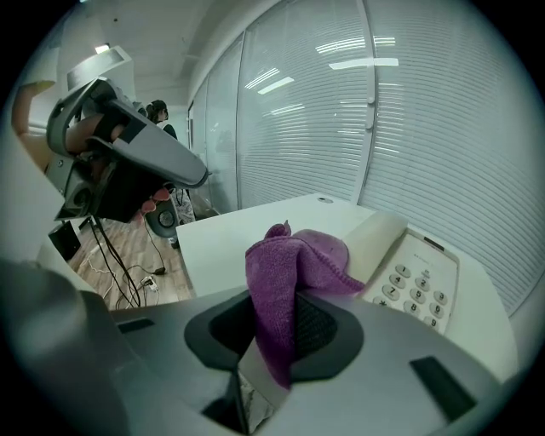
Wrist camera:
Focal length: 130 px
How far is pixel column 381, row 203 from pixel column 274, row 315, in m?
0.607 m
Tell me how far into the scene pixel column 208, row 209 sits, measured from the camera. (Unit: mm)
2380 mm
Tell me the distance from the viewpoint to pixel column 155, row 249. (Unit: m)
1.025 m
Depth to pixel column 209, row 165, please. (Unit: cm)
190.9 cm
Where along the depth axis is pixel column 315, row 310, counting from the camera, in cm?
6.2 cm
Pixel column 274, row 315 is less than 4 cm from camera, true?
no
